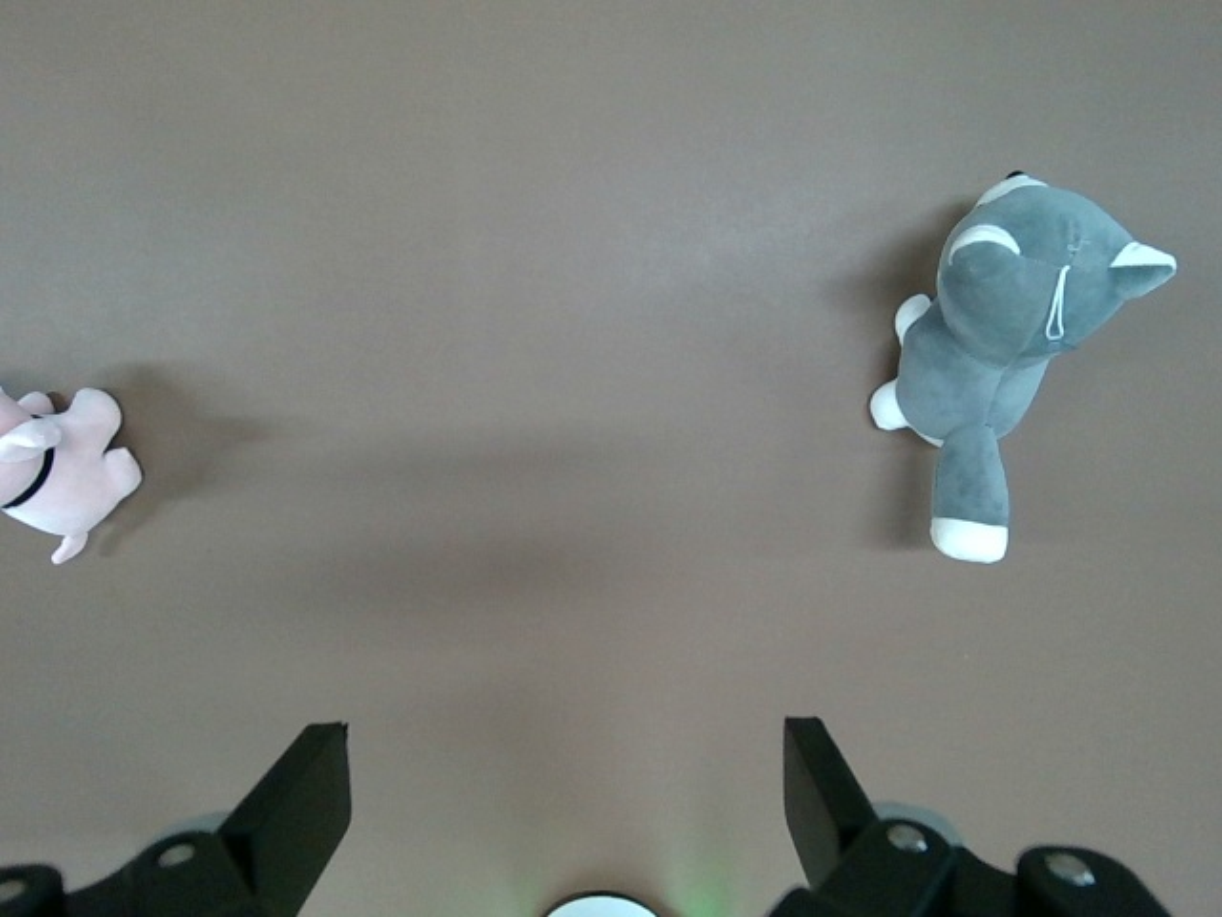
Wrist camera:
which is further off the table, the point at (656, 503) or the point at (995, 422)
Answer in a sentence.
It's the point at (995, 422).
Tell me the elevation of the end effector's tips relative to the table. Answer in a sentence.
I'd estimate 47.3 centimeters.
